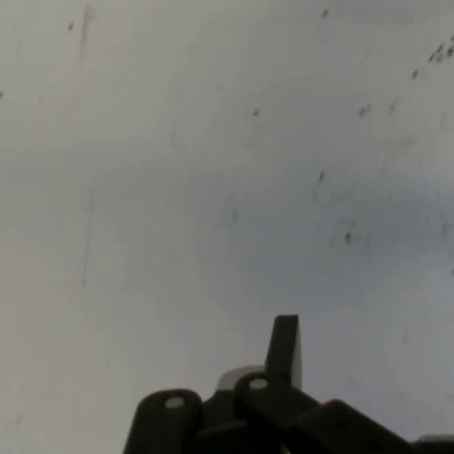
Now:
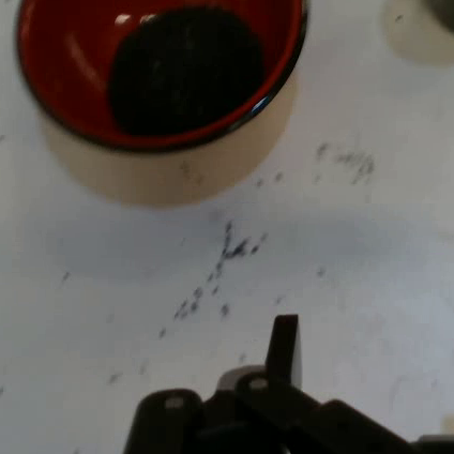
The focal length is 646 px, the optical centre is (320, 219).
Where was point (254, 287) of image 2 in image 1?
out of view
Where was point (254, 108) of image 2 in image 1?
out of view
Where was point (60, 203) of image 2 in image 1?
out of view
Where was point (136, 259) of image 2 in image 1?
[392, 7]
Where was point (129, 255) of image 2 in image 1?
[385, 3]
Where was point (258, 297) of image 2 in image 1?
out of view
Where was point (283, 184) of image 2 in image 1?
out of view
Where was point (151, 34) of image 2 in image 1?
out of view
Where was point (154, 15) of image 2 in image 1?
out of view
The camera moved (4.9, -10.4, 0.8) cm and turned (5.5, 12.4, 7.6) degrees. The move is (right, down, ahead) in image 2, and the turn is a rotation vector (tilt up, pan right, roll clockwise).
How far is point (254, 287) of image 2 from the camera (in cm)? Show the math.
Same point in image 1: out of view, so can't triangulate
Depth ≈ 35.3 cm
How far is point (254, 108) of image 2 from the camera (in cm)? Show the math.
Same point in image 1: out of view, so can't triangulate
Depth ≈ 32.8 cm
